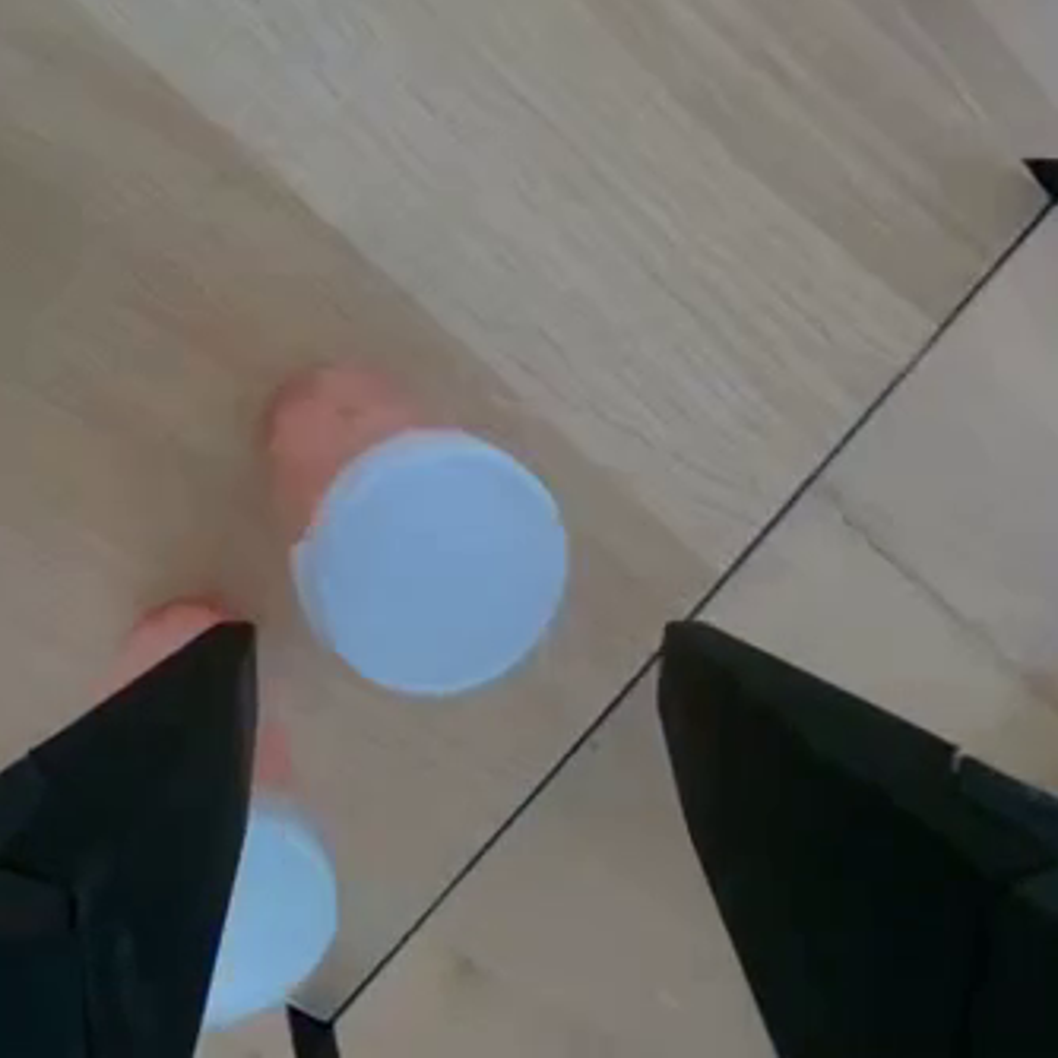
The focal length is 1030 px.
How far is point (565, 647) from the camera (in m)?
0.178
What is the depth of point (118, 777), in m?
0.068
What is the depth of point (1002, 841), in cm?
6.1
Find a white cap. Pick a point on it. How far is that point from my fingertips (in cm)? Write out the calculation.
Where the fingertips would meet: at (480, 661), depth ~ 10.9 cm
White cap: at (432, 552), depth ~ 10.1 cm
Ahead = object depth - fingertip depth = 10.1 - 10.9 = -0.8 cm
Right of the fingertips ~ -0.5 cm
Down from the fingertips ~ -1.2 cm
Distance = sqrt(ahead**2 + right**2 + down**2) = sqrt((-0.8)**2 + (-0.5)**2 + (-1.2)**2) = 1.5 cm
